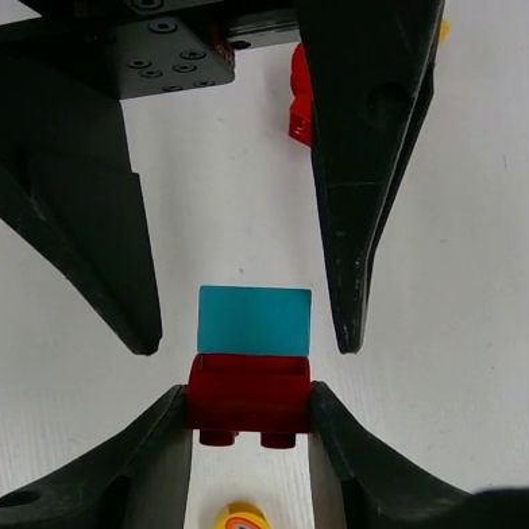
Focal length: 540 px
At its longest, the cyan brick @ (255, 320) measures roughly 3.1 centimeters.
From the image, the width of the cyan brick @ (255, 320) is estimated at 1.9 centimeters.
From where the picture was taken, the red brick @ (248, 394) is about 13.4 centimeters away.
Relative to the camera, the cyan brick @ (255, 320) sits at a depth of 14.8 centimeters.
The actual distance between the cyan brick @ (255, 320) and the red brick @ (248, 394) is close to 2.4 centimeters.
